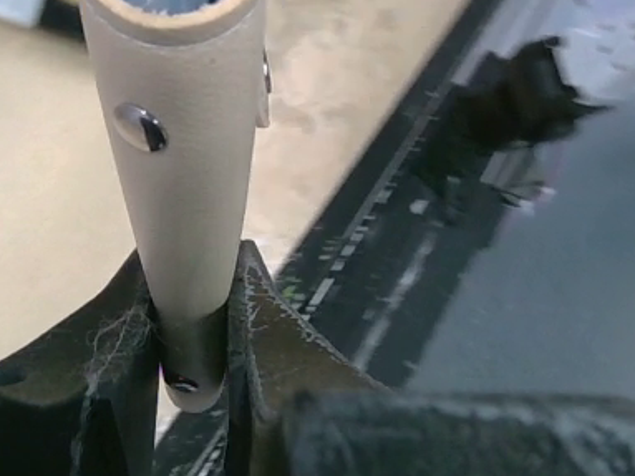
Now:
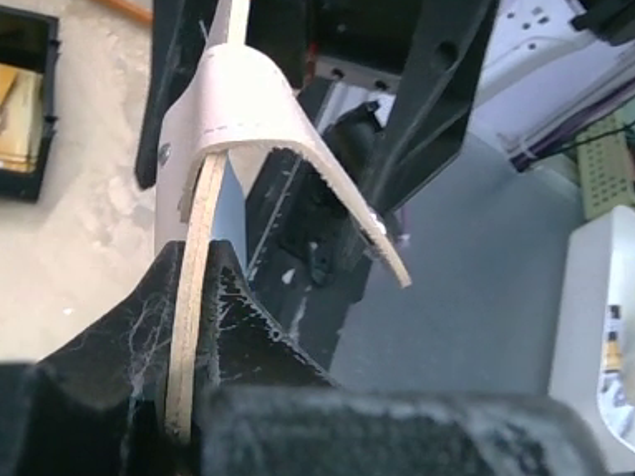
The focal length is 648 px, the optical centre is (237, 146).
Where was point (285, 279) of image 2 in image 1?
[415, 209]
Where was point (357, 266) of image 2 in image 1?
[491, 211]
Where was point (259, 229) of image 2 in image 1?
[391, 149]
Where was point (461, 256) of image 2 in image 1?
[600, 223]
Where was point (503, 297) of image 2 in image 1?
[634, 276]
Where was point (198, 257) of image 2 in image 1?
moved
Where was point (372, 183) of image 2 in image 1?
moved
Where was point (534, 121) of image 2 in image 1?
out of view
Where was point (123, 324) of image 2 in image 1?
on the gripper
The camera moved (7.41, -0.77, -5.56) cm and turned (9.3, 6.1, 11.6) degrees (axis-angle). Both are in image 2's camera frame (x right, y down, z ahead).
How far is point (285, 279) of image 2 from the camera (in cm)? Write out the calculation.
Match in image 1: (415, 209)
Lens distortion: small
With the camera's turn undone = (415, 209) rotated by (-9.3, -6.1, -11.6) degrees = (366, 284)
Disparity in x = 366 - 285 = 81 px
Pixels from centre = 366 - 237 = 129 px
Depth = (focal length × move right - pixels from centre × move ahead) / disparity = (648 × 7.41 - 129 × (-5.56)) / 81 = (4801.68 - (-717.24)) / 81 = 5518.92 / 81 = 68.1 cm
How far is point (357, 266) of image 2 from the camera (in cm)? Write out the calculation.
Match in image 1: (491, 211)
Lens distortion: small
With the camera's turn undone = (491, 211) rotated by (-9.3, -6.1, -11.6) degrees = (438, 269)
Disparity in x = 438 - 357 = 81 px
Pixels from centre = 438 - 237 = 201 px
Depth = (focal length × move right - pixels from centre × move ahead) / disparity = (648 × 7.41 - 201 × (-5.56)) / 81 = (4801.68 - (-1117.56)) / 81 = 5919.24 / 81 = 73.1 cm
